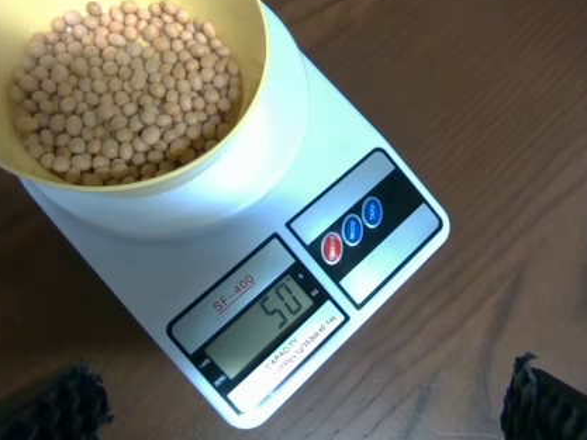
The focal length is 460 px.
Am I right that point (415, 20) is closer to the camera than point (180, 383), or not?
=> No
From where this photo was taken, how far away is point (532, 170) (inches)? A rough figure will do. Spell it out.
=> Eleven inches
What is the distance between point (421, 0) and point (180, 383), measured point to point (inches)? A rough figure will do. Spell it out.
=> Eleven inches
How far off is point (421, 0) from whoever took this picture (inches)? A rough figure will do. Spell it out.
=> Twelve inches
